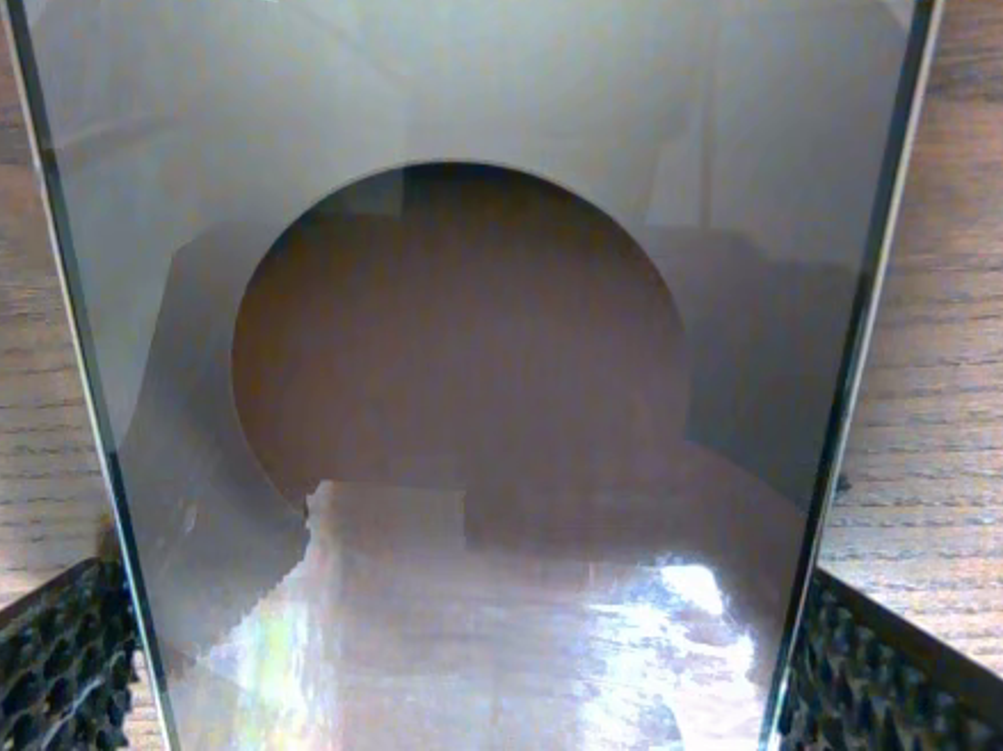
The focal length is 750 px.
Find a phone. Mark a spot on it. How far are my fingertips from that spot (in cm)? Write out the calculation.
Where the fingertips would meet: pixel (464, 604), depth ≈ 9.5 cm
Phone: pixel (474, 172), depth ≈ 7.1 cm
Ahead = object depth - fingertip depth = 7.1 - 9.5 = -2.4 cm
Right of the fingertips ≈ 0.1 cm
Down from the fingertips ≈ -5.0 cm
Straight-line distance = √(ahead² + right² + down²) = √((-2.4)² + 0.1² + (-5.0)²) = 5.5 cm
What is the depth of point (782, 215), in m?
0.073
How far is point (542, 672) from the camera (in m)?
0.094
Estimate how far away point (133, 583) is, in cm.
9.1
